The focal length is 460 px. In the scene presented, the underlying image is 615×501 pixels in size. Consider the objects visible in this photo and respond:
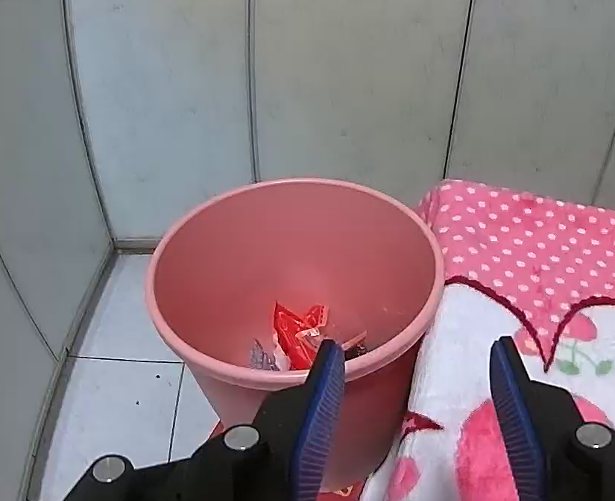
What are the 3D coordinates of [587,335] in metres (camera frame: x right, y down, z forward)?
(0.190, 0.062, 0.273)

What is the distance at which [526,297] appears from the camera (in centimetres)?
30.3

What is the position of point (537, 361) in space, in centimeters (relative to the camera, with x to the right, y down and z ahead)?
(14.3, 7.2, 26.1)

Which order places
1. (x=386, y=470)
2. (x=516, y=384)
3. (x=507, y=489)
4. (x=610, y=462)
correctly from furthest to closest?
1. (x=386, y=470)
2. (x=507, y=489)
3. (x=516, y=384)
4. (x=610, y=462)

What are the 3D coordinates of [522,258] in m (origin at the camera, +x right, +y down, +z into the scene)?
(0.170, 0.007, 0.338)

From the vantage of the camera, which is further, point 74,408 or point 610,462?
point 74,408

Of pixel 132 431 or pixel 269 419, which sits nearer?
pixel 269 419

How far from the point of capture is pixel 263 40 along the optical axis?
0.769 meters

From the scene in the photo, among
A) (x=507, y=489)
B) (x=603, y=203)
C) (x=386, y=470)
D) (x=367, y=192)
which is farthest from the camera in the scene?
(x=603, y=203)

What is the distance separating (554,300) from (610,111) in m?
0.768

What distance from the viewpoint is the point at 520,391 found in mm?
89

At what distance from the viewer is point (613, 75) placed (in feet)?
2.470

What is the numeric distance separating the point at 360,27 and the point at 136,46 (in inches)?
16.73

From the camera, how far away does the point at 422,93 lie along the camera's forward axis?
82.2 cm

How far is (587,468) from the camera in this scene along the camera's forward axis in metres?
0.063

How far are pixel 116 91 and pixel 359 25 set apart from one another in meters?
0.490

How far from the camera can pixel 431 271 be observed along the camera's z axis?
32.9 centimetres

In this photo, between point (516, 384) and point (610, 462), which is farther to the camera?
point (516, 384)

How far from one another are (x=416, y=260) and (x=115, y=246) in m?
0.915

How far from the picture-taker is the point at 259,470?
77mm

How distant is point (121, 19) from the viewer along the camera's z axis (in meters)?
0.739

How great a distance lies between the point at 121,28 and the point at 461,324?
80.2cm

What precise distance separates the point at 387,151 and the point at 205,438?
2.112 feet
